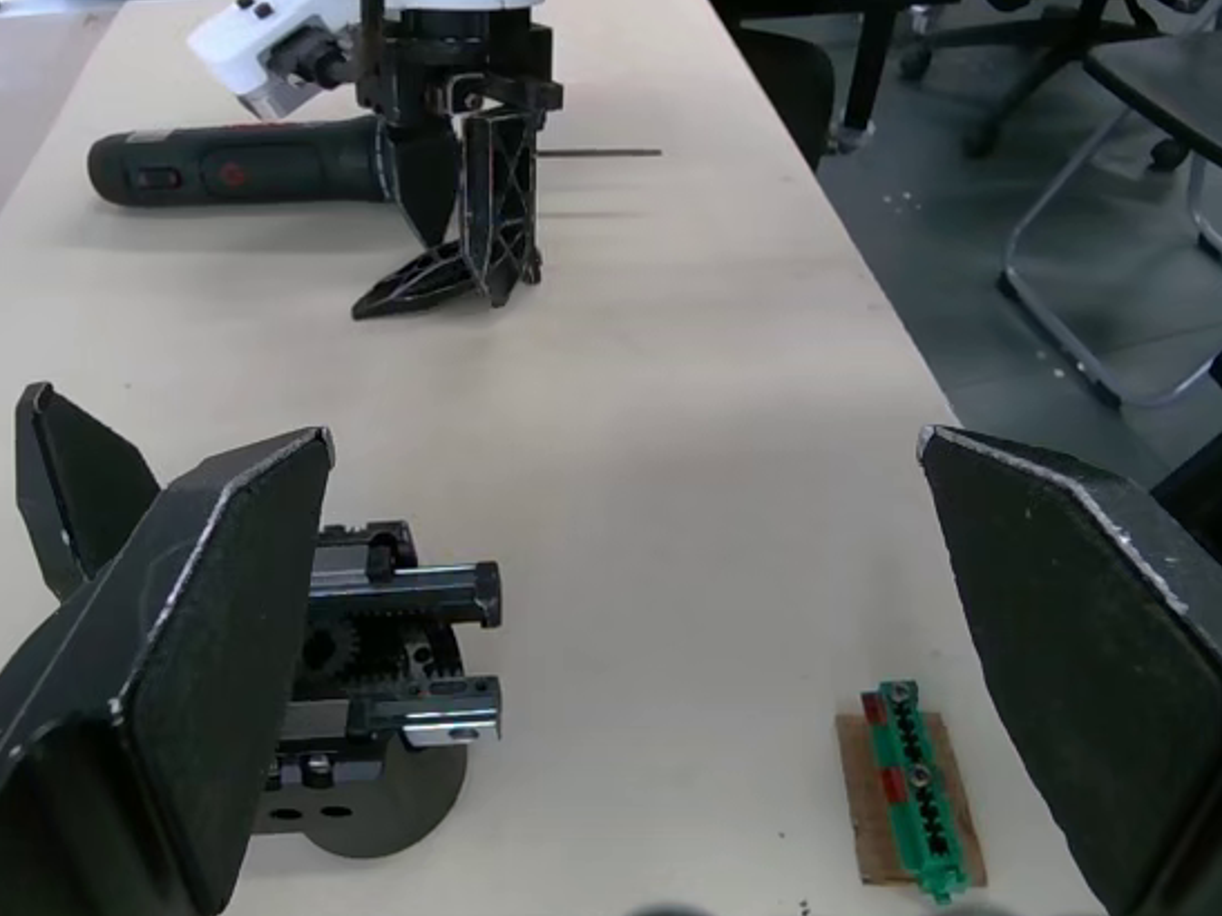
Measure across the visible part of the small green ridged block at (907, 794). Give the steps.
True size ≈ 1.4 cm
Edges: (887, 800), (943, 786)
Apparent size = √((943 - 887)² + (800 - 786)²) = 58 px
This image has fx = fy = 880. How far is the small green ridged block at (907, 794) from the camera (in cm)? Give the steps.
Depth = focal length × true size / apparent size = 880 × 1.4 / 58 = 21.2 cm
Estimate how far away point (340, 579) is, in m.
0.188
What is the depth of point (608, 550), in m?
0.272
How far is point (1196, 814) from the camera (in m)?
0.062
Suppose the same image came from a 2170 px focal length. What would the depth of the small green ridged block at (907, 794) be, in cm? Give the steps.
Depth = focal length × true size / apparent size = 2170 × 1.4 / 58 = 52.4 cm
